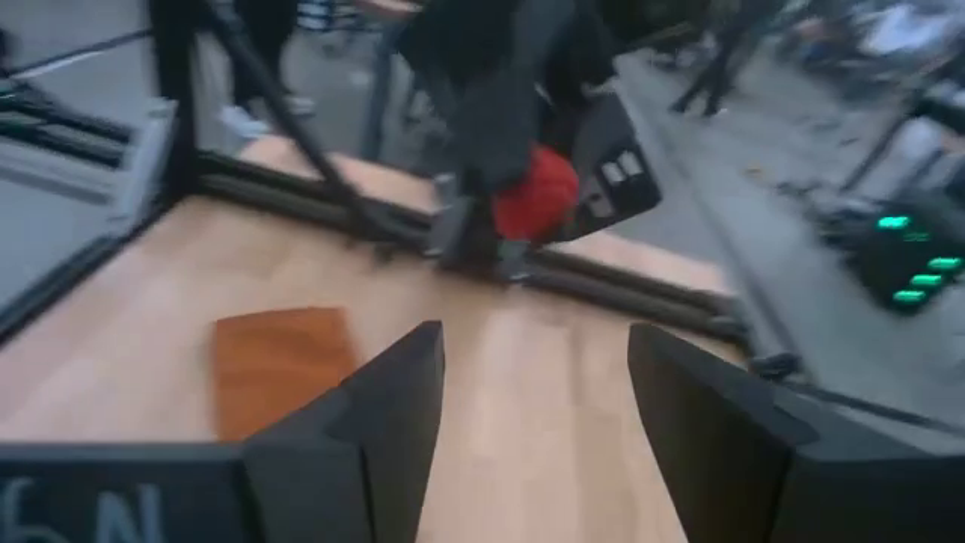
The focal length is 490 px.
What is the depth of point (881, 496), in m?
0.048
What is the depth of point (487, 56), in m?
0.168
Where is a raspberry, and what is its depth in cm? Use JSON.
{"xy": [531, 192], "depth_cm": 14.7}
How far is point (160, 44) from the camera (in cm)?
46.9
